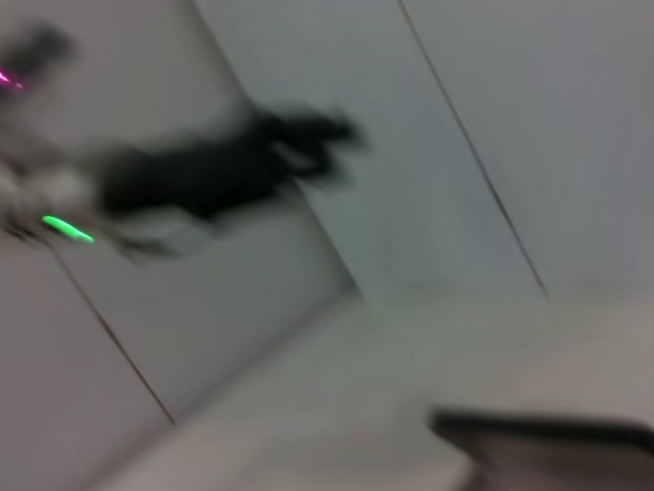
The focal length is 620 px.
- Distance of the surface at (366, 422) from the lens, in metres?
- about 0.642 metres
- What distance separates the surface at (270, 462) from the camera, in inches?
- about 26.2 inches
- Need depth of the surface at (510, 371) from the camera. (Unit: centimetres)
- about 60.5 centimetres
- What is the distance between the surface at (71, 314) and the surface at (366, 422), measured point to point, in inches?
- about 18.7 inches
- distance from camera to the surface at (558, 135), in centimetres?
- about 56.5 centimetres
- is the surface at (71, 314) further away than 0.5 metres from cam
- yep
